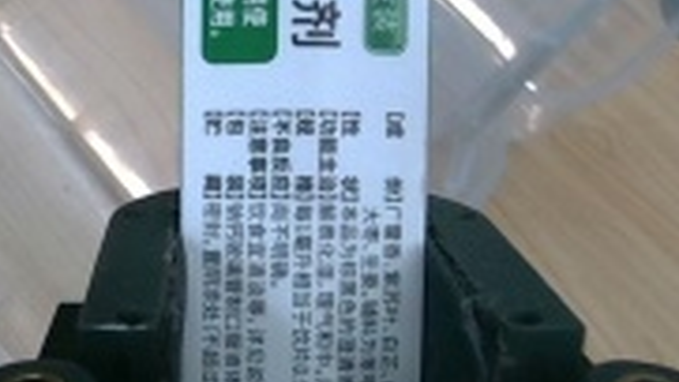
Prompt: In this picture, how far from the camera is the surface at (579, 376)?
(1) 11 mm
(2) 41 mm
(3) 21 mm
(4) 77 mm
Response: 4

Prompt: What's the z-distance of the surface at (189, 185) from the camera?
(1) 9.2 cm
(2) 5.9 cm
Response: 1

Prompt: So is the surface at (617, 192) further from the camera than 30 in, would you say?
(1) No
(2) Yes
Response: 1

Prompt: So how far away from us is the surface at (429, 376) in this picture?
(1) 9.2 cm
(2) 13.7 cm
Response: 1

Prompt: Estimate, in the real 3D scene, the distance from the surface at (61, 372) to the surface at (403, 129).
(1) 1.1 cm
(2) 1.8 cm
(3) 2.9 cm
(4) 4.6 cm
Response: 4

